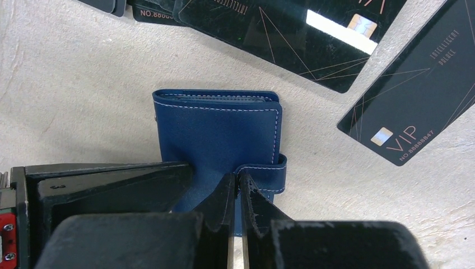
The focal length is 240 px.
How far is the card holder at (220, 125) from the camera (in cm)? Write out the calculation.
Real size ~ 7.7 cm
Edge pixels: (160, 151), (280, 137)
Size in the image = sqrt((280 - 160)**2 + (151 - 137)**2) = 121 px
Depth = focal length * real size / size in the image = 240 * 7.7 / 121 = 15.3 cm
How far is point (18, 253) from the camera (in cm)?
8.3
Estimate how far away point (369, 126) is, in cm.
14.7
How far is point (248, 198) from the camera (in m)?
0.099
